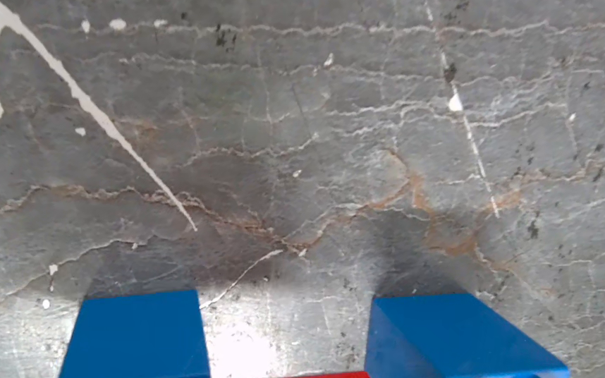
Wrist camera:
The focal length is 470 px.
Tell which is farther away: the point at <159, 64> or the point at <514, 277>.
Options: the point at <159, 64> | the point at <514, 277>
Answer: the point at <514, 277>
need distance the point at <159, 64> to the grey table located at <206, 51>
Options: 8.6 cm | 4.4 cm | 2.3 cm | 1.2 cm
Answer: 1.2 cm
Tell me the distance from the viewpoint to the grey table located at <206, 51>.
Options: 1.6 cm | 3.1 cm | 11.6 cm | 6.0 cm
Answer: 11.6 cm
